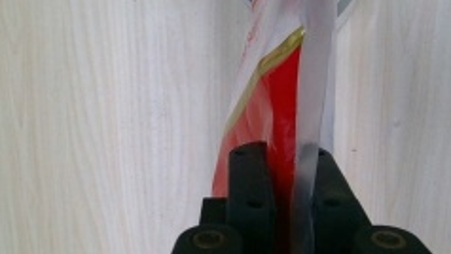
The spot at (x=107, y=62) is 0 in above the table.
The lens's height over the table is 14 in.
